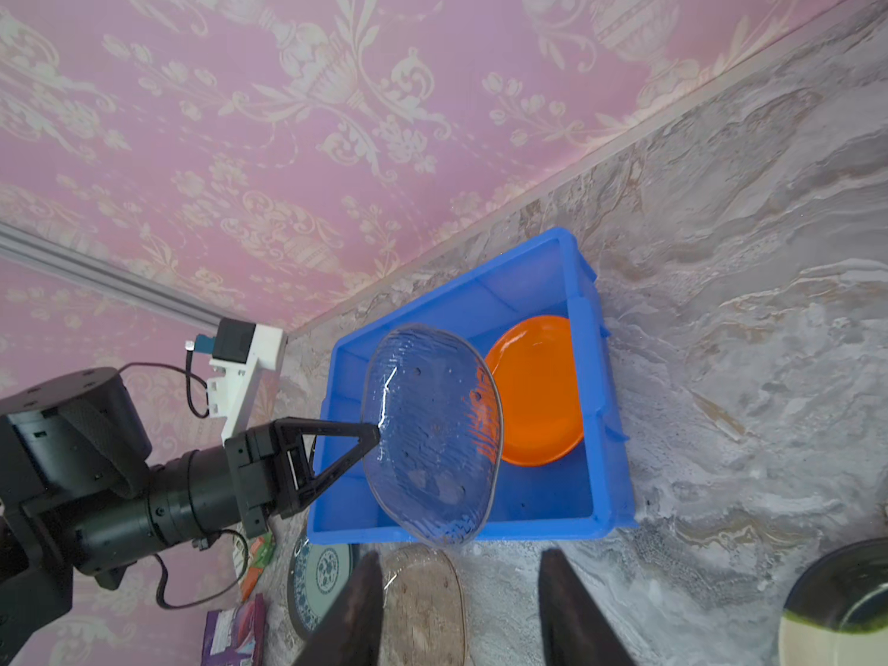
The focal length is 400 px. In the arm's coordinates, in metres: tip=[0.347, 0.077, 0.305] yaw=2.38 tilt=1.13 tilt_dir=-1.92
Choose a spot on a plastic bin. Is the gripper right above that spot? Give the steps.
Plastic bin: at (533, 527)
Where the gripper would land: (714, 577)
Gap right in the picture ≈ -0.089 m
Gap up in the picture ≈ 0.031 m
Picture right, in the arm's axes = (cos(yaw), sin(yaw)) = (cos(2.38), sin(2.38)) = (-0.724, 0.690)
Picture up, in the arm's axes = (-sin(yaw), cos(yaw)) = (-0.690, -0.724)
Move = gap right × picture right + gap up × picture up = -0.089 × (-0.724, 0.690) + 0.031 × (-0.690, -0.724) = (0.043, -0.084) m
New position = tip + move = (0.347, 0.077) + (0.043, -0.084) = (0.390, -0.007) m
Length of the move = √(0.043² + (-0.084)²) = 0.094 m
Lined up (within 0.02 m)? 0.094 ≥ 0.02, so no
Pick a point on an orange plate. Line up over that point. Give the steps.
Orange plate: at (539, 390)
Where the gripper would land: (714, 577)
Gap right in the picture ≈ -0.111 m
Gap up in the picture ≈ 0.162 m
Picture right, in the arm's axes = (cos(yaw), sin(yaw)) = (cos(2.38), sin(2.38)) = (-0.724, 0.690)
Picture up, in the arm's axes = (-sin(yaw), cos(yaw)) = (-0.690, -0.724)
Move = gap right × picture right + gap up × picture up = -0.111 × (-0.724, 0.690) + 0.162 × (-0.690, -0.724) = (-0.031, -0.194) m
New position = tip + move = (0.347, 0.077) + (-0.031, -0.194) = (0.316, -0.117) m
Length of the move = √((-0.031)² + (-0.194)²) = 0.196 m
Lined up to begin with (within 0.02 m)? 0.196 ≥ 0.02, so no
